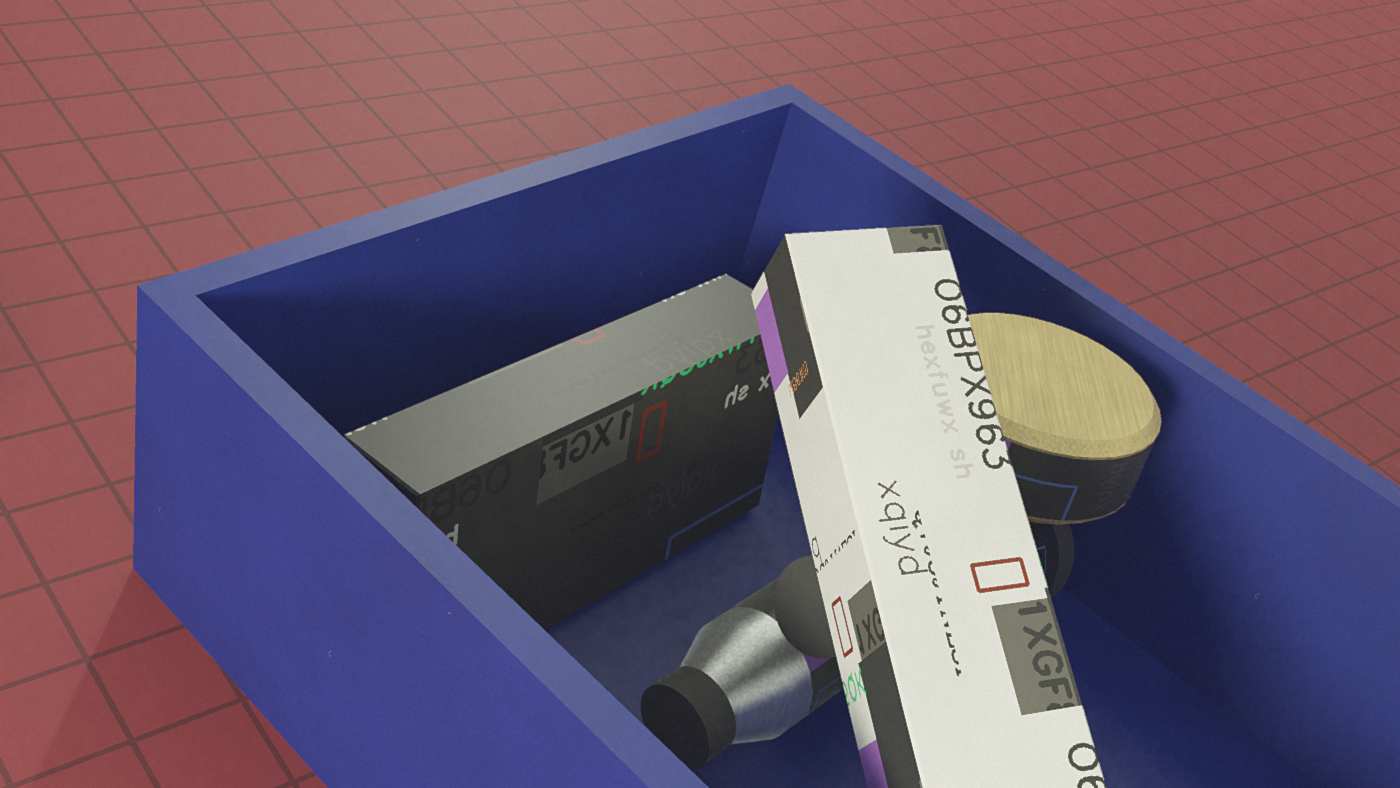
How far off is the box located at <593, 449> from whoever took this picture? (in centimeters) 50.3 cm
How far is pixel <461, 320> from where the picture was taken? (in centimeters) 55.6 cm
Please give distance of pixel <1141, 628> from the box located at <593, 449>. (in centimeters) 24.2 cm
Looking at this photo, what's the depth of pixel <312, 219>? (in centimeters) 69.8 cm
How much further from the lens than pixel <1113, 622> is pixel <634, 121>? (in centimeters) 22.5 cm
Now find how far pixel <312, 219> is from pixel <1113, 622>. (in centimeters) 38.9 cm
